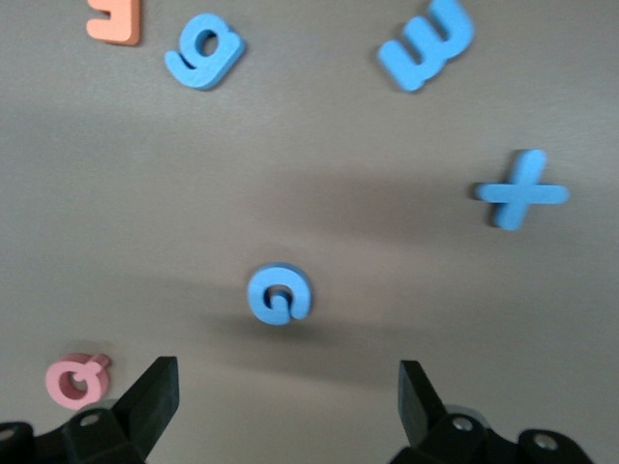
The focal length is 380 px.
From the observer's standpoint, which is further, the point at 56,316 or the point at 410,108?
the point at 56,316

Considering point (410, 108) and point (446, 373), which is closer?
point (410, 108)

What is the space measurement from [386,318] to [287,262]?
2.36 inches

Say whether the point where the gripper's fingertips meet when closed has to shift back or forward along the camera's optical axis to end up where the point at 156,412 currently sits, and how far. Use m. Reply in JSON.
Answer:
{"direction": "back", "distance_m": 0.034}

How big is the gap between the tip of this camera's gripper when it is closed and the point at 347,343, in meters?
0.049

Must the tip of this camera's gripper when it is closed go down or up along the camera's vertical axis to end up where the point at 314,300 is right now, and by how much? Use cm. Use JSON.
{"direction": "up", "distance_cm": 2.8}

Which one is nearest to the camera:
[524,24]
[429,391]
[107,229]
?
[429,391]

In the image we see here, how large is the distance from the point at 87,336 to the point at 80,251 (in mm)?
51

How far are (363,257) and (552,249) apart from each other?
0.094 metres

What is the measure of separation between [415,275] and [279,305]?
7.2 cm

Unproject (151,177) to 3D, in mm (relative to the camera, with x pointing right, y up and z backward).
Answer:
(-81, 30, -188)

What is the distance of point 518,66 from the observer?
0.546 ft

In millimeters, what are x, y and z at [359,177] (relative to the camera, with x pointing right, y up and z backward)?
(23, 28, -182)

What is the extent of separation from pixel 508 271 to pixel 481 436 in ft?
0.361

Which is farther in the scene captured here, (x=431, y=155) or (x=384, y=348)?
(x=384, y=348)

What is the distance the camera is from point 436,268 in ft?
0.624

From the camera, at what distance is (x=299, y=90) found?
6.86 inches

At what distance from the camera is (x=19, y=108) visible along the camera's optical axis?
184 millimetres

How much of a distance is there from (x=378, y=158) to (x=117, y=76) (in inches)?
5.14

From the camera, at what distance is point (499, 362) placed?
0.657 ft

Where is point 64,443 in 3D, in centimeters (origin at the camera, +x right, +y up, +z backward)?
(-6.6, -5.5, -9.9)

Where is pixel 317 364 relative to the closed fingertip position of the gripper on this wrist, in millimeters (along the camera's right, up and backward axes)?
(13, -9, -43)

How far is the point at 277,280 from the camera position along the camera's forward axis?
192mm

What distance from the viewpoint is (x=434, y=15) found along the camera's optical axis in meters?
0.160

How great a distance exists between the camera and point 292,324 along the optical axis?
20.3 cm

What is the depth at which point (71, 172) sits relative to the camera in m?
0.190

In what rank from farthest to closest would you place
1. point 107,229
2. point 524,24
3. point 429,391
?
point 107,229
point 524,24
point 429,391
